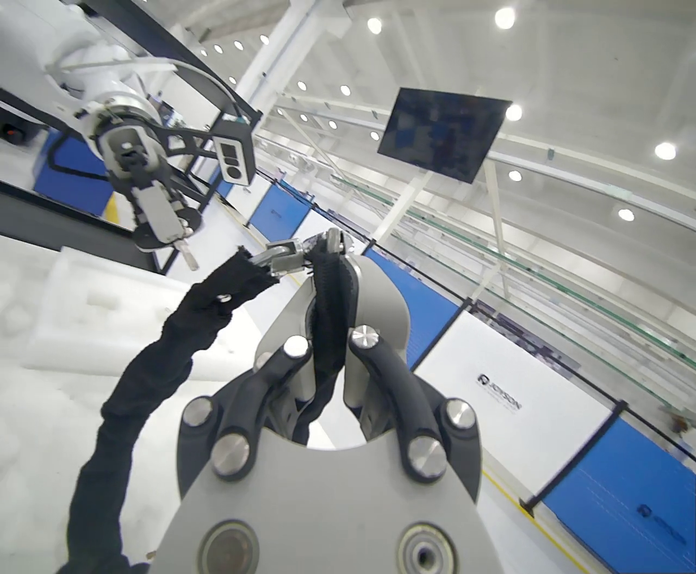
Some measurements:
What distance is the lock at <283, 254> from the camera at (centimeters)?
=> About 12.8 centimeters.
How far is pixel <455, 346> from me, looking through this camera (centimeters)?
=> That's 270.8 centimeters.
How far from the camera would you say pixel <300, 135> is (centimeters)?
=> Somewhere near 557.4 centimeters.
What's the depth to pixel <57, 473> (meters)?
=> 0.203 meters or so.
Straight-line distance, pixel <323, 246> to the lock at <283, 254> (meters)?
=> About 0.026 meters apart.
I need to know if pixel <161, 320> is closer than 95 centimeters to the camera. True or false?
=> true
